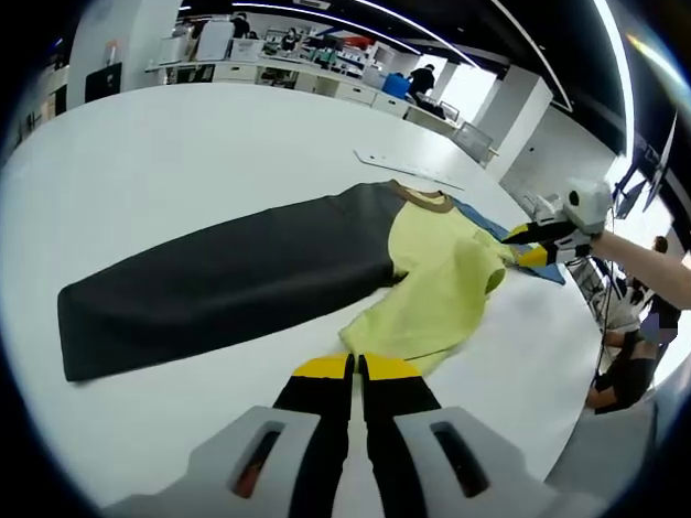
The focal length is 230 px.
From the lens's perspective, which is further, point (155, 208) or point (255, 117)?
point (255, 117)

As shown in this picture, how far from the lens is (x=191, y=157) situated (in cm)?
25.0

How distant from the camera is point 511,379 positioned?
0.181 m

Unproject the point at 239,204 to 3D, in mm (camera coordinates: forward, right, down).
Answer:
(222, -112, -57)

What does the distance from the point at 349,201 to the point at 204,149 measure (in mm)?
235

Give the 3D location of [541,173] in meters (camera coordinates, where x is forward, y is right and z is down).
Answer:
(3.187, 3.942, -1.710)

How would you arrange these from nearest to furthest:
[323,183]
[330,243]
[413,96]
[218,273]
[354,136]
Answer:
[218,273] → [330,243] → [323,183] → [354,136] → [413,96]

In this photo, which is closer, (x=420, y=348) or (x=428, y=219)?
(x=420, y=348)

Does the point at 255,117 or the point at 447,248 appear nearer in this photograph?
the point at 447,248

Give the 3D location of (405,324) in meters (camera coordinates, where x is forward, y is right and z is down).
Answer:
(0.167, 0.045, 0.050)

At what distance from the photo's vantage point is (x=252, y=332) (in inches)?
5.77

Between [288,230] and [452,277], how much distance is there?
16.5cm

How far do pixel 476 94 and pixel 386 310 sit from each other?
6.040 m

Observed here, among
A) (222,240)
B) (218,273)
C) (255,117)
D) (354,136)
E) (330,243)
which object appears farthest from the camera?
(354,136)

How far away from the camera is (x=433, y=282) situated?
0.199m

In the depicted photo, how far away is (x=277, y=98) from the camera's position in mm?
554

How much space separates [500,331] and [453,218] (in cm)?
20.4

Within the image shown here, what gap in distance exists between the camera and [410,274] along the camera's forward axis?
0.210 m

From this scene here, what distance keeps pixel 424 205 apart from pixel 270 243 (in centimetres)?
24.7

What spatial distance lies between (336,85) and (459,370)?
7.889ft

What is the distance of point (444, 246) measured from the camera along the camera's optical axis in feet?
0.949

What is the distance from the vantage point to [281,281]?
17.7 centimetres

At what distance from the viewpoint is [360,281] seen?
0.197 metres
